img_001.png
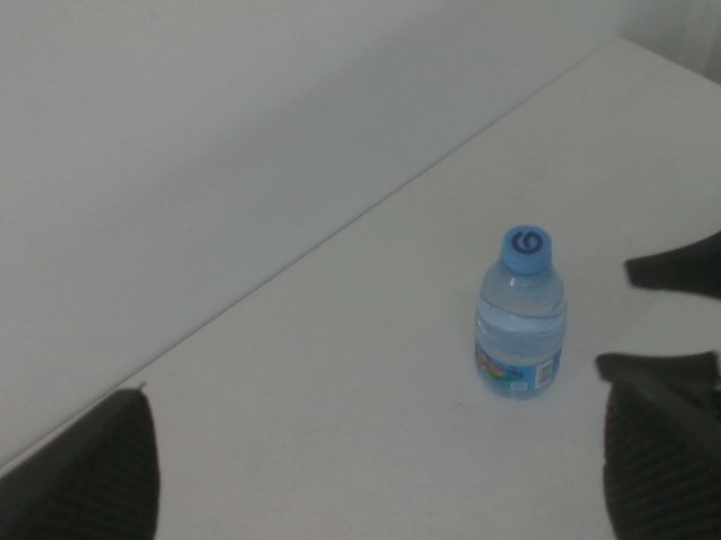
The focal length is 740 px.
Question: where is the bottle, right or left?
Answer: right

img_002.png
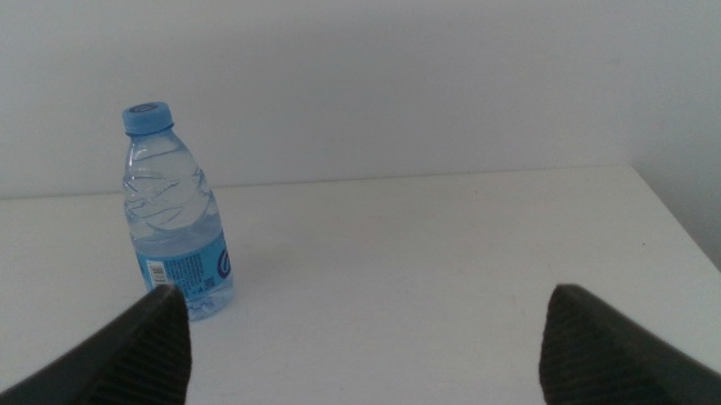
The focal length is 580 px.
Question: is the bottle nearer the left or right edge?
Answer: left

